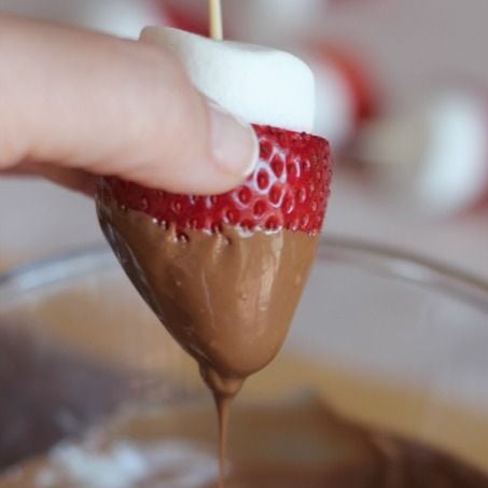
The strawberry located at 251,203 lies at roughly 315 mm from the camera.
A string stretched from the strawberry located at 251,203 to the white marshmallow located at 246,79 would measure 19 mm.
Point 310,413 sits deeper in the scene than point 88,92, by 172 mm.
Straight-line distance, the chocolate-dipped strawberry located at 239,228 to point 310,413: 152 mm.
